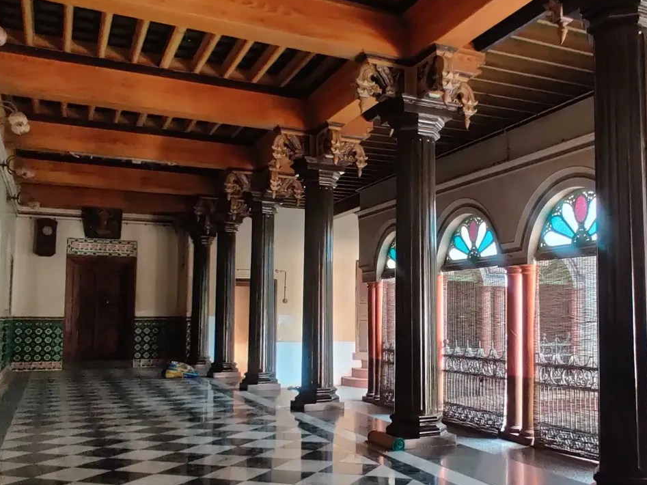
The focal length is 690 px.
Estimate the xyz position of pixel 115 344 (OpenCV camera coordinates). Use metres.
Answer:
(-4.31, 2.17, 15.38)

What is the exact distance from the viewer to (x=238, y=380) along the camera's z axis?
12.0 meters

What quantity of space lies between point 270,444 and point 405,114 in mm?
3018

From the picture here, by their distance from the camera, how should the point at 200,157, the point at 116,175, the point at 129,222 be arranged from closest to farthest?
the point at 200,157
the point at 116,175
the point at 129,222

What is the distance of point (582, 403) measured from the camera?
714cm

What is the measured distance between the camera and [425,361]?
588cm

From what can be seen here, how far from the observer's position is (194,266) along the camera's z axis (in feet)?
46.5

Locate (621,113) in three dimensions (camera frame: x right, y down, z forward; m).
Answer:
(1.61, -0.70, 3.59)

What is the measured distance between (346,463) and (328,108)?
4.11m

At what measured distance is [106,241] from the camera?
15.2 m

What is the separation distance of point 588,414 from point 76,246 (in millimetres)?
11293

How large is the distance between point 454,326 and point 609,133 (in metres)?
6.43

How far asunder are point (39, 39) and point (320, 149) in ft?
9.77

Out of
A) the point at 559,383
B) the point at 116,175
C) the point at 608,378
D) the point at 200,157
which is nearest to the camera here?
the point at 608,378

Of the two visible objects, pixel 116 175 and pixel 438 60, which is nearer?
pixel 438 60

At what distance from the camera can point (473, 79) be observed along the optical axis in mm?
7239

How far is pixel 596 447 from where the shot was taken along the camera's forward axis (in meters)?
6.94

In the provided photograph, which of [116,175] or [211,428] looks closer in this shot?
[211,428]

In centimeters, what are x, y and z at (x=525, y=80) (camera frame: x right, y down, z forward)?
(213, -170, 712)

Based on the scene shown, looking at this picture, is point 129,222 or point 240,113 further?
point 129,222

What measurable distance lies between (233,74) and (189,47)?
60 centimetres

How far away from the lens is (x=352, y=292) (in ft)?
52.6

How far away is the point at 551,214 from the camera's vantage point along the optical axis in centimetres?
811
